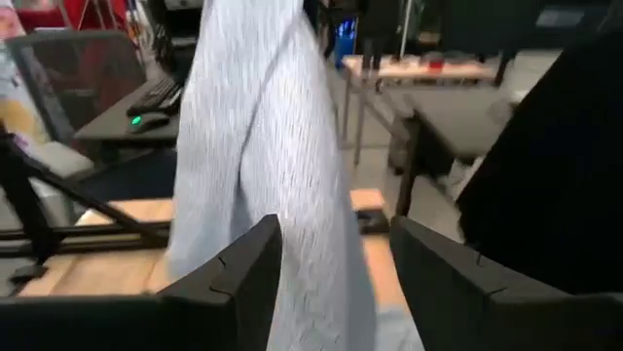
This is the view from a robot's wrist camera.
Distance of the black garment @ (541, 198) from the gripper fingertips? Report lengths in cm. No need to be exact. 40
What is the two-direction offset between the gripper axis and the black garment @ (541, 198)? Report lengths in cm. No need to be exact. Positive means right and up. [28, -11]
